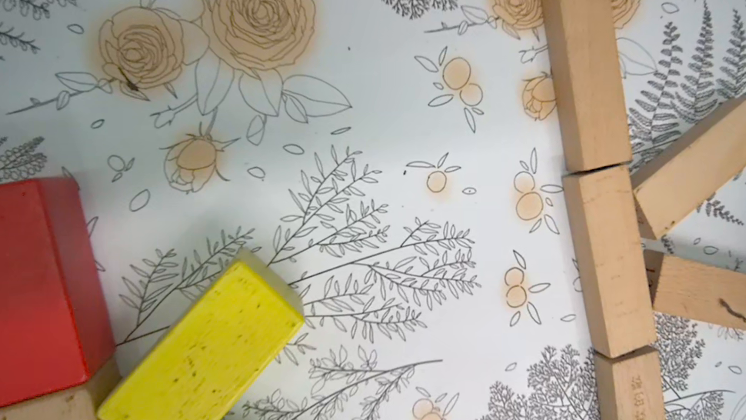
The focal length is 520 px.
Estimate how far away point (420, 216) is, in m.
0.21
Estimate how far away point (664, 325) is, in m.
0.25
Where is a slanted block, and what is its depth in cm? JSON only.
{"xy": [9, 234], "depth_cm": 14.6}
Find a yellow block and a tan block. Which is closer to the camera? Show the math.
Yellow block: pixel (220, 346), depth ≈ 16.2 cm
Tan block: pixel (599, 192), depth ≈ 21.7 cm
Compare the depths: 16.2 < 21.7
Closer: yellow block
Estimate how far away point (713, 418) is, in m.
0.26
